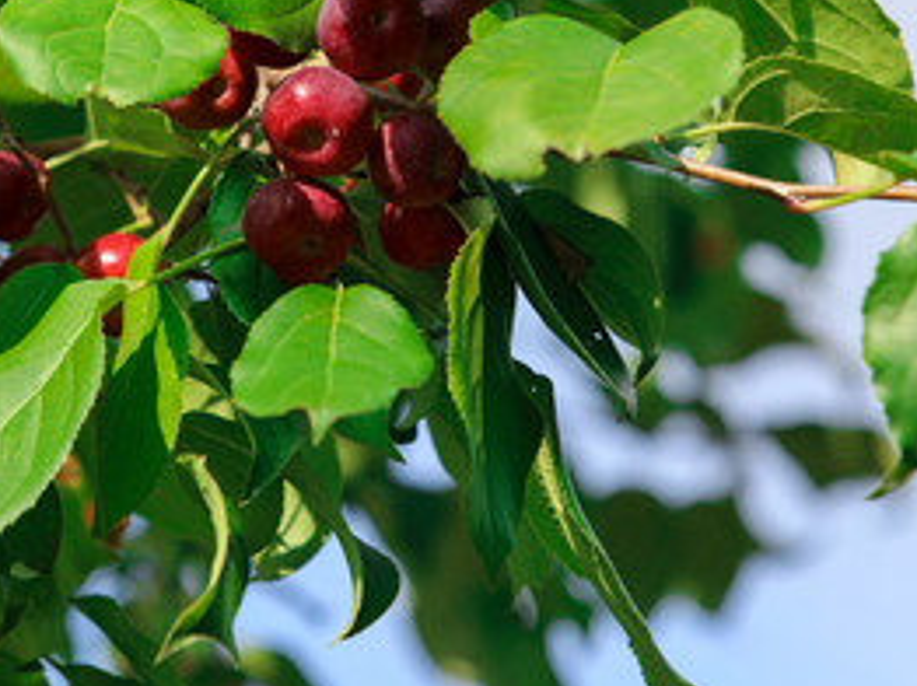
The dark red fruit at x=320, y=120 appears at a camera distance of 50.5 cm.
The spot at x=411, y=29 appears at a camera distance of 51.3 cm.
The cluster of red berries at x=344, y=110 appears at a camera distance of 50.4 cm.
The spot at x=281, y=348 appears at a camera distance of 47.9 cm.
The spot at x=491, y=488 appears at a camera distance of 49.4 cm.
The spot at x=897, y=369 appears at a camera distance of 45.7 cm.
